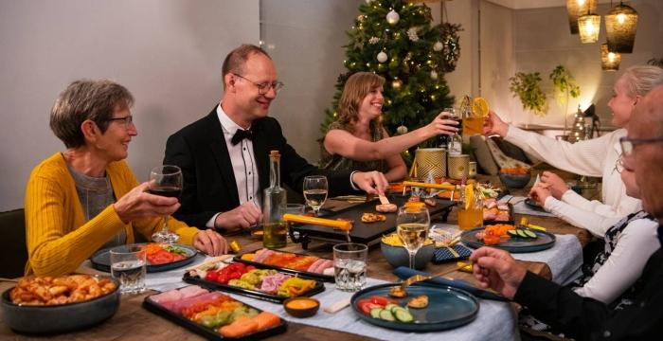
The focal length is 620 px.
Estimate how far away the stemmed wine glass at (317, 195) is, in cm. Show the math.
Edges: (316, 175), (316, 215)
Real span: about 15.8 cm
Span in pixels = 215 - 175 = 40 px
Distance = focal length * real span / span in pixels = 620 * 15.8 / 40 = 244.9 cm
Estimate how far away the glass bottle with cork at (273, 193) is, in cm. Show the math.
Edges: (275, 150), (274, 249)
Real span: about 35.5 cm
Span in pixels = sqrt((275 - 274)^2 + (249 - 150)^2) = 99 px
Distance = focal length * real span / span in pixels = 620 * 35.5 / 99 = 222.3 cm
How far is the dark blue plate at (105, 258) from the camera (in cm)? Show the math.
Edges: (91, 265), (197, 255)
Real span: about 34.2 cm
Span in pixels = sqrt((197 - 91)^2 + (265 - 255)^2) = 106 px
Distance = focal length * real span / span in pixels = 620 * 34.2 / 106 = 200.0 cm
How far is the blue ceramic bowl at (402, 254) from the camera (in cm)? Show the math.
Edges: (381, 253), (433, 255)
Real span: about 15.9 cm
Span in pixels = sqrt((433 - 381)^2 + (255 - 253)^2) = 52 px
Distance = focal length * real span / span in pixels = 620 * 15.9 / 52 = 189.6 cm
